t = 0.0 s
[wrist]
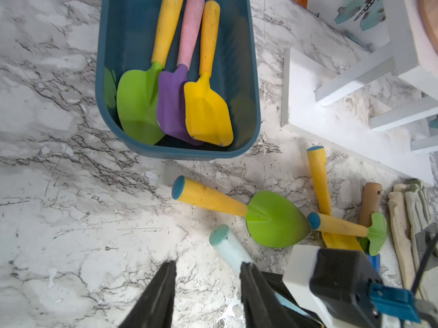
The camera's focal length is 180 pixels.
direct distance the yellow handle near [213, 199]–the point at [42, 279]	17.3 cm
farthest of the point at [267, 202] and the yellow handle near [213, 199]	The point at [267, 202]
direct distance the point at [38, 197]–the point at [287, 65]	40.1 cm
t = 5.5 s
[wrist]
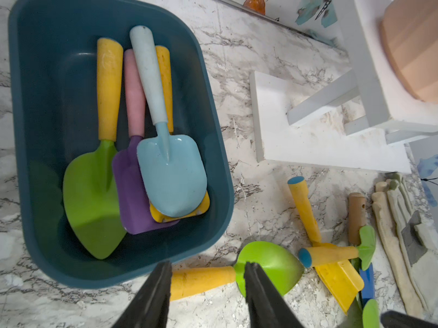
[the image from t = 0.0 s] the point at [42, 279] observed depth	15.4 cm
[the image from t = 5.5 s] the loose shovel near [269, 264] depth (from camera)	25.9 cm
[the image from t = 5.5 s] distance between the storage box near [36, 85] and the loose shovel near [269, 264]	32.0 cm
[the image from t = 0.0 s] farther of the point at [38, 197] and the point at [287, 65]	The point at [287, 65]
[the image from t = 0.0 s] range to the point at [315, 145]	35.2 cm
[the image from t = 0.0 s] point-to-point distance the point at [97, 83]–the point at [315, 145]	34.5 cm
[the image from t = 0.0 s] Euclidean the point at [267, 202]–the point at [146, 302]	21.8 cm
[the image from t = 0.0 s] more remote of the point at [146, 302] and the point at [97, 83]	The point at [97, 83]
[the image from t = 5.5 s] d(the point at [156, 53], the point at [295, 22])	40.0 cm
